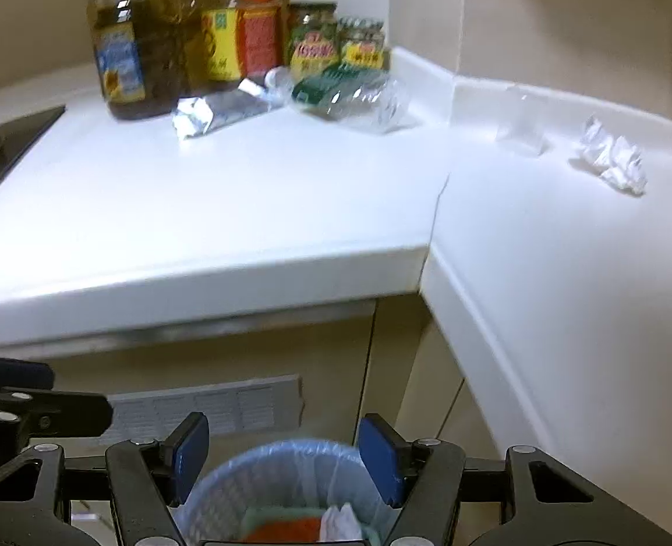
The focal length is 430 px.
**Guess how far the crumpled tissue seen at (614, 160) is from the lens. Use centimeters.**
37.6 cm

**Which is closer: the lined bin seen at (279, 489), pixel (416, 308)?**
Pixel (416, 308)

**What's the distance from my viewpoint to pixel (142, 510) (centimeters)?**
5.9 cm

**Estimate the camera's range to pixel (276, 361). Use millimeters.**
343 mm

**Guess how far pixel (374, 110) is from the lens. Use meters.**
0.418 m

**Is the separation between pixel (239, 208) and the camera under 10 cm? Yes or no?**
No

